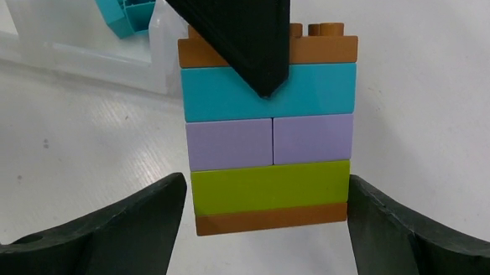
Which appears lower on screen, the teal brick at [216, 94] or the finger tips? the finger tips
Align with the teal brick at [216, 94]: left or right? left
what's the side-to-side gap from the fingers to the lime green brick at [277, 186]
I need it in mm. 6mm right
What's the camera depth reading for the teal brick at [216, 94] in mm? about 114mm
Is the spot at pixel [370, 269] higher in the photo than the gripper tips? no
